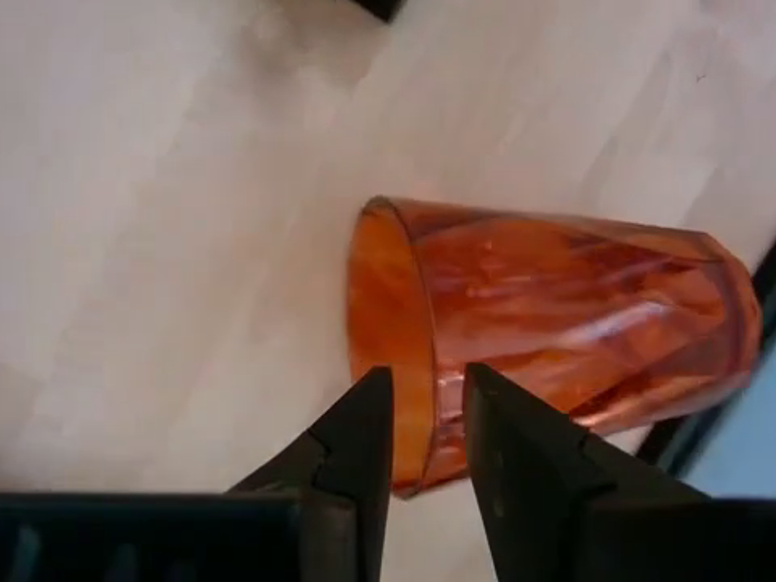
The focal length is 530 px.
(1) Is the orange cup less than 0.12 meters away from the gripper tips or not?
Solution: Yes.
